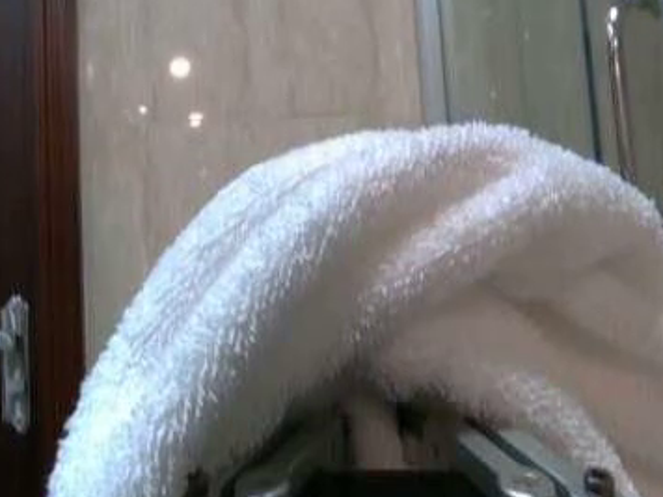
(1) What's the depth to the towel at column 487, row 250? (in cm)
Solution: Roughly 14.1 centimetres.
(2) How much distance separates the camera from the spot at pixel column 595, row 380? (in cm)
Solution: Roughly 14.9 centimetres.
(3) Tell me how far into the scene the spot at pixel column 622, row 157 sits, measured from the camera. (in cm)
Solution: Roughly 50.6 centimetres.
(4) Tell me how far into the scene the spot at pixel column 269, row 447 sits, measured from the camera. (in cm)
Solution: Roughly 13.7 centimetres.
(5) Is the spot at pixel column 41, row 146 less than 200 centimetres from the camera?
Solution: Yes.
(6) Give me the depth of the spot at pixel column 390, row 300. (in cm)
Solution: Roughly 13.8 centimetres.
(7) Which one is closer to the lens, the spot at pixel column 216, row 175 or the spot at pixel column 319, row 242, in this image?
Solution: The spot at pixel column 319, row 242.
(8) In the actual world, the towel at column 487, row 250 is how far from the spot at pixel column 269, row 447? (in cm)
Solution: Roughly 6.0 centimetres.
